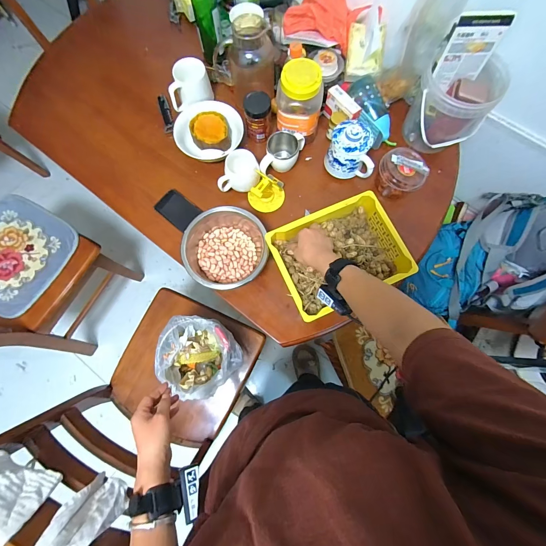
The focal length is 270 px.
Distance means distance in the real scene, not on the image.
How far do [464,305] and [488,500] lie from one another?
854 mm

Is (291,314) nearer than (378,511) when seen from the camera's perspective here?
No

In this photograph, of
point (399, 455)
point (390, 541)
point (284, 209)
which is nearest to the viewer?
point (390, 541)

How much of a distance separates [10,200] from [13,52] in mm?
1502

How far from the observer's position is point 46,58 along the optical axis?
845mm

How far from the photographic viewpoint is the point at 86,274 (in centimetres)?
106.1

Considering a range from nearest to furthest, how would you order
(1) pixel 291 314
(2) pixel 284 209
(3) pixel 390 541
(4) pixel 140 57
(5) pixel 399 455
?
(3) pixel 390 541
(5) pixel 399 455
(1) pixel 291 314
(2) pixel 284 209
(4) pixel 140 57

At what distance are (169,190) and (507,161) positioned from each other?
99.0cm

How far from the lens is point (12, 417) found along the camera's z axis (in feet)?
4.25

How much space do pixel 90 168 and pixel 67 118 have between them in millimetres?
179

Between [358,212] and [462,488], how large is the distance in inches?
22.06

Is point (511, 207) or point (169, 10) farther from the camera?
point (169, 10)

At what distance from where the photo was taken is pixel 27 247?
101.5 cm

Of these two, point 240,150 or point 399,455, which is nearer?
point 399,455

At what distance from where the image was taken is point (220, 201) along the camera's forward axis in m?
0.73

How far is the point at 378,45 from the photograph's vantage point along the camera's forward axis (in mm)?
678

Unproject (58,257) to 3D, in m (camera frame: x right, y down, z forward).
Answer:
(-0.803, -0.059, 1.012)

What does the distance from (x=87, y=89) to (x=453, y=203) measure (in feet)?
4.19

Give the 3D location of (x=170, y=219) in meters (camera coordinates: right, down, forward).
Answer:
(-0.274, -0.143, 0.721)

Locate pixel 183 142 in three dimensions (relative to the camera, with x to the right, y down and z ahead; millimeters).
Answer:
(-242, -355, 733)

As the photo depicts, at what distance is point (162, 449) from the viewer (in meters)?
0.43

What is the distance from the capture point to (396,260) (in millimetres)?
624

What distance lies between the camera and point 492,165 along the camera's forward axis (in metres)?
0.84
